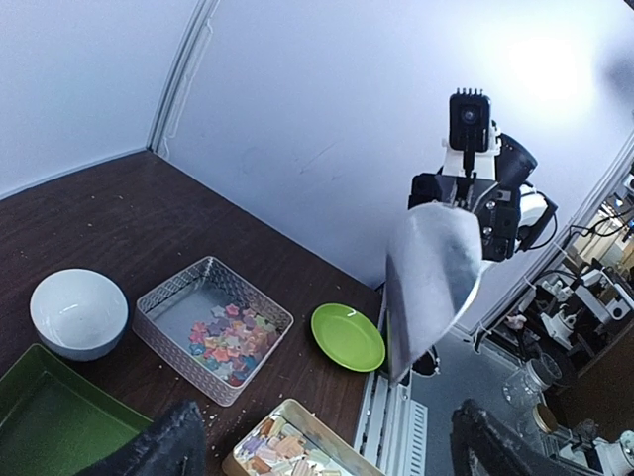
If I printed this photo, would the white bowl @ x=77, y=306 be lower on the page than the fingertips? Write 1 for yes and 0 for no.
0
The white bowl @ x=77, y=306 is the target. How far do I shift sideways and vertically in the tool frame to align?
0.312 m to the left, 0.117 m down
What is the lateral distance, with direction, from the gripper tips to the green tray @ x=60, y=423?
0.280 m to the left
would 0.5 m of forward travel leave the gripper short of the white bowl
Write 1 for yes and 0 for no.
0
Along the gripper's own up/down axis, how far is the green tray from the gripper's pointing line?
0.180 m down
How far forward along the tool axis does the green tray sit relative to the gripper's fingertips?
0.078 m
